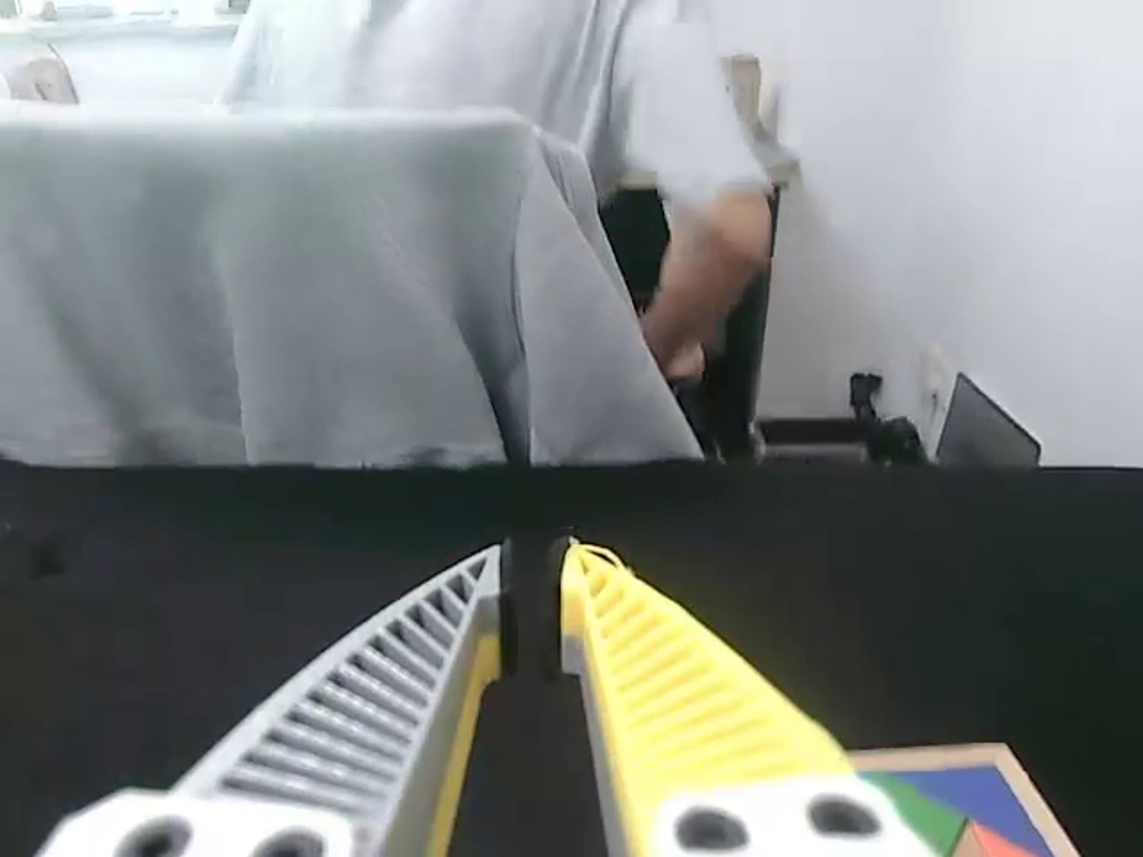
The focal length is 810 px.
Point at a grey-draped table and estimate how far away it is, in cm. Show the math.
Pixel: (270, 288)
Endpoints: (350, 113), (350, 466)
Span in pixels = 466 - 113 = 353 px
Physical span ≈ 23.1 cm
Depth = focal length × physical span / span in pixels = 810 × 23.1 / 353 = 53.0 cm
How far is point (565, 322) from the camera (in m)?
0.541
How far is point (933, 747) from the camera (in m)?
0.368
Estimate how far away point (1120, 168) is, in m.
1.281
